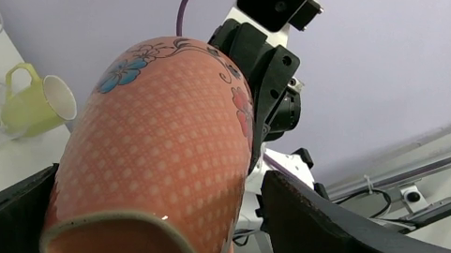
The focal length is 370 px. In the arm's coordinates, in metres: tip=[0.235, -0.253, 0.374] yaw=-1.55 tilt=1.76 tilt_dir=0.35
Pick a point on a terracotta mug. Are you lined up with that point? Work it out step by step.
Terracotta mug: pixel (142, 214)
Going straight down, the gripper lands at: (163, 175)
Error right in the image ≈ -0.019 m
Error up in the image ≈ -0.048 m
Image right, in the arm's axes = (cos(yaw), sin(yaw)) = (cos(-1.55), sin(-1.55)) = (0.021, -1.000)
Image up, in the arm's axes = (-sin(yaw), cos(yaw)) = (1.000, 0.021)
Move = error right × image right + error up × image up = -0.019 × (0.021, -1.000) + (-0.048) × (1.000, 0.021) = (-0.048, 0.018) m
New position = tip + move = (0.235, -0.253) + (-0.048, 0.018) = (0.187, -0.235) m
Distance to move = √((-0.048)² + 0.018²) = 0.051 m
Lined up (within 0.02 m)? 0.051 ≥ 0.02, so no
